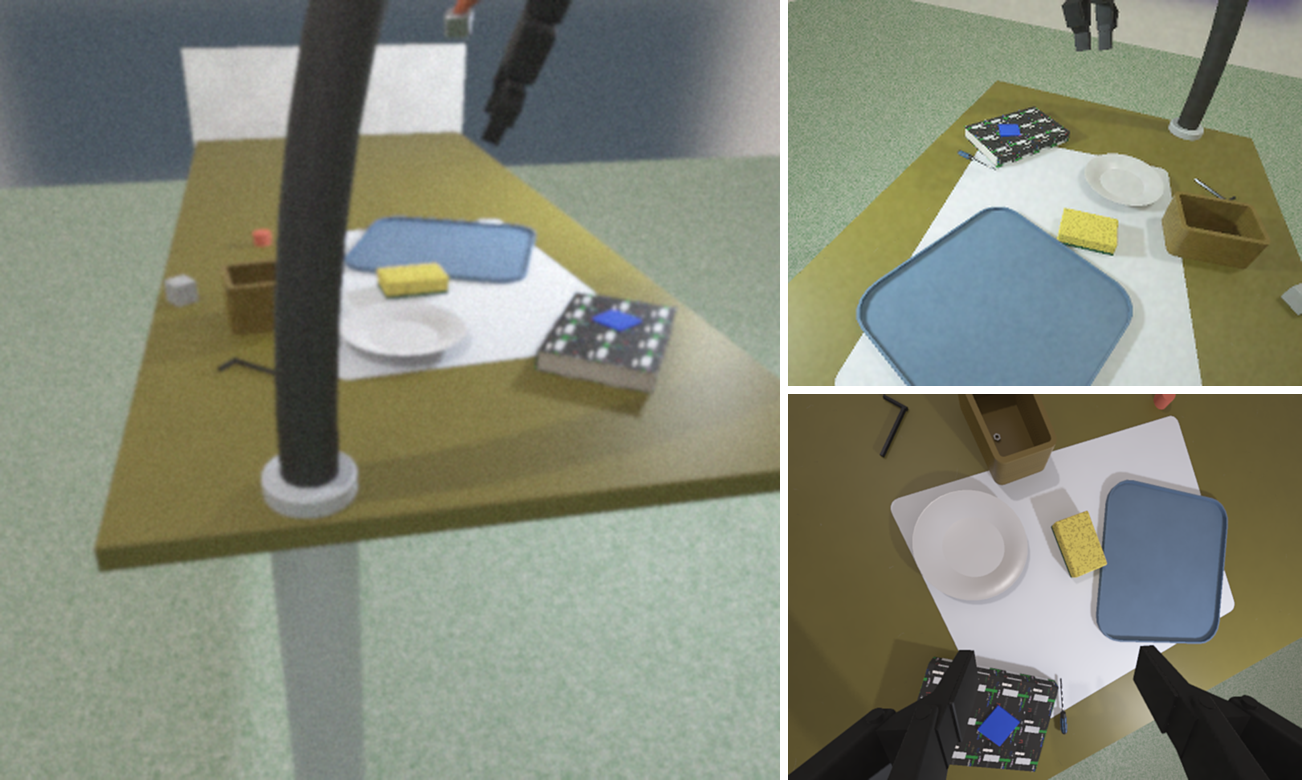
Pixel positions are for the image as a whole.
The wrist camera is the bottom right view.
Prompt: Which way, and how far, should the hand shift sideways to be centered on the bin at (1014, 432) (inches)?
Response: About 1.7 in left, I think.

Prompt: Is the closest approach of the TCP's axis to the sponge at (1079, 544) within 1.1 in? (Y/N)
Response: N.

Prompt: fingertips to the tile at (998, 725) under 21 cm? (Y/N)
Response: N.

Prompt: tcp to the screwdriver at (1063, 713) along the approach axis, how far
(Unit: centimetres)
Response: It's 17.8 cm.

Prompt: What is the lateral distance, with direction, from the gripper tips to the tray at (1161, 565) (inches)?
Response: Close to 9.4 in right.

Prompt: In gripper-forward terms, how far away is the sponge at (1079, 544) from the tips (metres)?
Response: 0.274 m in the pointing direction.

